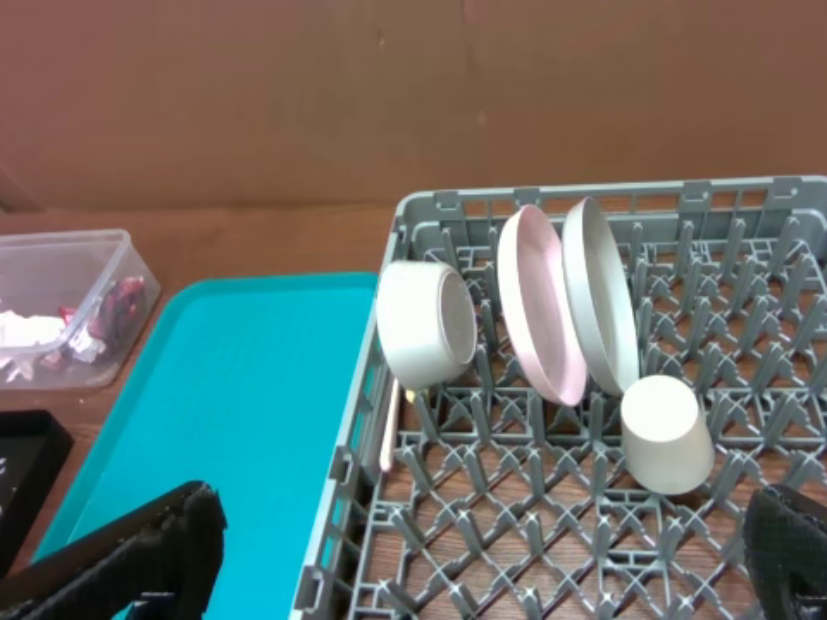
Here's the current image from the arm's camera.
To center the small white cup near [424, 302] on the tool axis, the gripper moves 1.9 inches left and 4.4 inches down.
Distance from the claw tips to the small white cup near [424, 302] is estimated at 14.2 inches.
